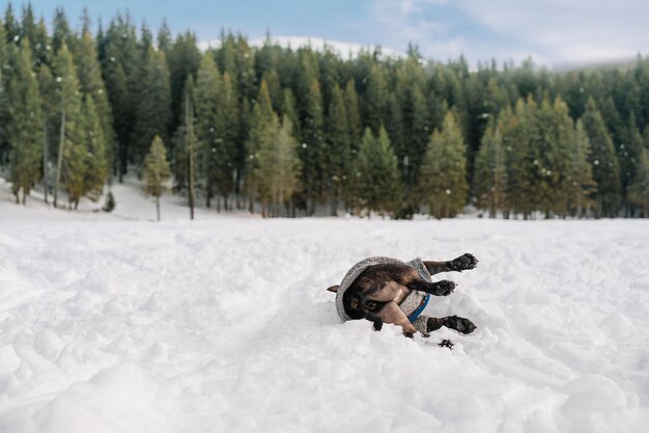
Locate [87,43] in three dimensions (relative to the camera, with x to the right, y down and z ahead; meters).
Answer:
(-33.70, -24.63, 68.62)

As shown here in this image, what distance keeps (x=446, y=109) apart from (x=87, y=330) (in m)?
70.0

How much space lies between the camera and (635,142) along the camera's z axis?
232 ft

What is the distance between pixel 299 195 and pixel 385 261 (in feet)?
171

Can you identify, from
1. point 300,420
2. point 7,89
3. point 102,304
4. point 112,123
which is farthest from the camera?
point 112,123

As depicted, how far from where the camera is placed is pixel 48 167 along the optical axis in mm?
49031

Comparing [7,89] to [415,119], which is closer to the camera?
[7,89]

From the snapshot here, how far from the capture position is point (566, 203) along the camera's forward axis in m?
53.2

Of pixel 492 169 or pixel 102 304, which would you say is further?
pixel 492 169

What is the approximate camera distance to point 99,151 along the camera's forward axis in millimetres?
50094

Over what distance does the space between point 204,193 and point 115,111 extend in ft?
75.1

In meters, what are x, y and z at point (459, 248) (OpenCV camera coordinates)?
(2.73, 0.65, 9.75)

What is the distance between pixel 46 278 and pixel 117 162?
63499 millimetres

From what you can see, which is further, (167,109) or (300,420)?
(167,109)

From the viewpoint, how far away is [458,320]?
4531 mm

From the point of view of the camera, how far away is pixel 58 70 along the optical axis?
156 ft

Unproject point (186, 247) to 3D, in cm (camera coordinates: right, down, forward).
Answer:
(-293, 66, 1023)

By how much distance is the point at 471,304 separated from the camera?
502 cm

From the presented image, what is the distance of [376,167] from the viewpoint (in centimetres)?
5247

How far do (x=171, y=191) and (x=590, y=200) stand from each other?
152 feet

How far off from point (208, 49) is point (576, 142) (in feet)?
180

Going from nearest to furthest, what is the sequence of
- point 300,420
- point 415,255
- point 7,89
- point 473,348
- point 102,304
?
point 300,420
point 473,348
point 102,304
point 415,255
point 7,89

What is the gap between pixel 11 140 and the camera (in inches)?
1770
